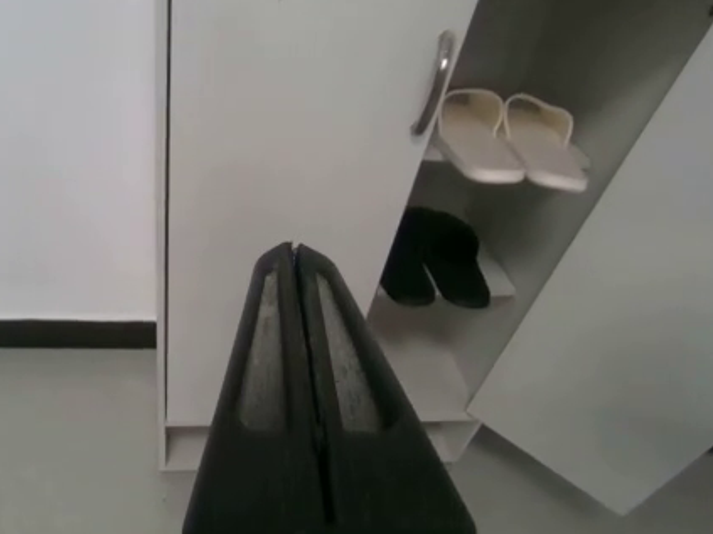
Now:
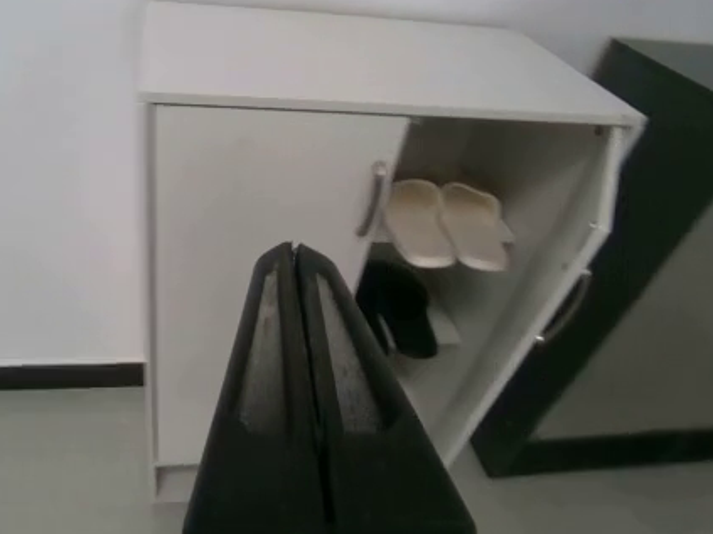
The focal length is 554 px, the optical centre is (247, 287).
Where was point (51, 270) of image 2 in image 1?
[56, 208]
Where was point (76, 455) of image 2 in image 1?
[79, 417]
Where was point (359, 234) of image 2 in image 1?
[416, 132]
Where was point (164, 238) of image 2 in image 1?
[183, 122]
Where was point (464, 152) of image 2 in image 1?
[522, 79]
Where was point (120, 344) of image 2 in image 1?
[132, 299]
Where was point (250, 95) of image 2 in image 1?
out of view
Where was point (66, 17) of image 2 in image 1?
out of view
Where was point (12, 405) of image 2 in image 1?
[12, 362]
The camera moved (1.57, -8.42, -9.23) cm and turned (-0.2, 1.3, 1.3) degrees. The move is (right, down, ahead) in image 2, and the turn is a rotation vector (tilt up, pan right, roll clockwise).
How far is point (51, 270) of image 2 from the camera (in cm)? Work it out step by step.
Same point in image 1: (56, 208)
Lens distortion: small
With the camera's turn undone = (56, 208) rotated by (0.2, -1.3, -1.3) degrees = (40, 210)
Shift in y = 210 − 270 = -60 px
Pixels from centre = 210 − 287 = -77 px
Depth = (focal length × move down − pixels from centre × move ahead) / shift = (554 × (-8.42) − (-77) × (-9.23)) / (-60) = (-4664.68 − 710.71) / (-60) = -5375.39 / (-60) = 89.6 cm
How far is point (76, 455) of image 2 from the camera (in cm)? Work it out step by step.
Same point in image 1: (79, 417)
Lens distortion: small
With the camera's turn undone = (79, 417) rotated by (0.2, -1.3, -1.3) degrees = (68, 420)
Shift in y = 420 − 455 = -35 px
Pixels from centre = 420 − 287 = 133 px
Depth = (focal length × move down − pixels from centre × move ahead) / shift = (554 × (-8.42) − 133 × (-9.23)) / (-35) = (-4664.68 − (-1227.59)) / (-35) = -3437.09 / (-35) = 98.2 cm
